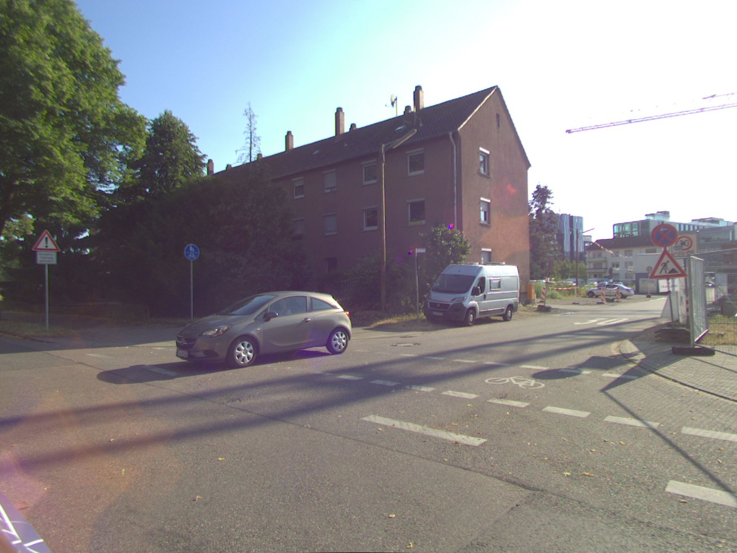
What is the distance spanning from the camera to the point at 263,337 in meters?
9.15

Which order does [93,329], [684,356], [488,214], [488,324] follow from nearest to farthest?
[684,356] < [93,329] < [488,324] < [488,214]

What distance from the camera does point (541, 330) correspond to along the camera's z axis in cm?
1583

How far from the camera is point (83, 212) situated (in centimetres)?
2274

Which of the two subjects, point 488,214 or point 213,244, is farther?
point 488,214

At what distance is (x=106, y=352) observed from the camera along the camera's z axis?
11.2 m

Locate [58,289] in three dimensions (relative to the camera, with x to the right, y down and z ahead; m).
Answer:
(-29.04, 1.16, 42.58)

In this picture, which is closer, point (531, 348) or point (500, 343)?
point (531, 348)

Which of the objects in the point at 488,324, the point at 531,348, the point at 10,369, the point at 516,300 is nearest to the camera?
the point at 10,369

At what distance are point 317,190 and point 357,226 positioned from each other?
4445 millimetres

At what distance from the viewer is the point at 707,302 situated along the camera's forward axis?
12.3 m

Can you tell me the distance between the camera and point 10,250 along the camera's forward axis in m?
33.0

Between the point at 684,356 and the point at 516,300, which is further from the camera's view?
the point at 516,300

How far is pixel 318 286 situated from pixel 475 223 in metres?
9.15

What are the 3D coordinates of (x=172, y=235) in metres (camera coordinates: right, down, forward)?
(-8.79, -1.78, 20.41)

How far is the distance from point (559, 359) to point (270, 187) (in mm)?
15649

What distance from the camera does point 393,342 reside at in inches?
506

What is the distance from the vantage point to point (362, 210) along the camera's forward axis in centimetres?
2838

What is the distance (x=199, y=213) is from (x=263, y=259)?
12.3ft

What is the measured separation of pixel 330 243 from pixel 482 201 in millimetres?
9961

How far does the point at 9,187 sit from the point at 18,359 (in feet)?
55.6

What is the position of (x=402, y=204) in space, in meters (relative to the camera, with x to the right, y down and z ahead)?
(1.94, -4.02, 26.42)

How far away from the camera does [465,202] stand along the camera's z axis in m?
24.1
